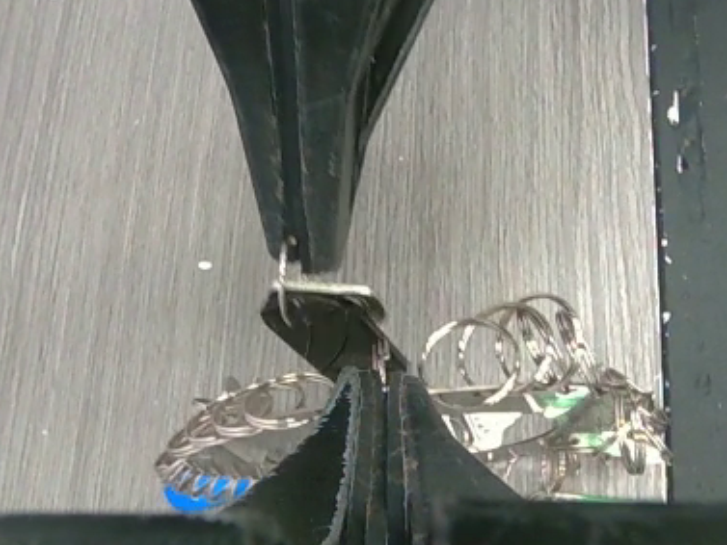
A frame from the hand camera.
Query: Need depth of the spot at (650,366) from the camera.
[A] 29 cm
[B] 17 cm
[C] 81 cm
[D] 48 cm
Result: [A] 29 cm
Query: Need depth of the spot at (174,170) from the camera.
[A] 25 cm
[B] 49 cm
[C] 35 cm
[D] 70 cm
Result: [C] 35 cm
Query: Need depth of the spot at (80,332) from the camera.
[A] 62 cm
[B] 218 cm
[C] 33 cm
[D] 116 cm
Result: [C] 33 cm
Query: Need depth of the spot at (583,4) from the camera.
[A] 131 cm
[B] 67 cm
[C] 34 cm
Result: [C] 34 cm
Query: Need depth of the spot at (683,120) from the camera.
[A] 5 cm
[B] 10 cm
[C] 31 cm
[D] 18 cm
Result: [C] 31 cm
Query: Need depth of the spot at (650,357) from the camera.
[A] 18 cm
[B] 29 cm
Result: [B] 29 cm
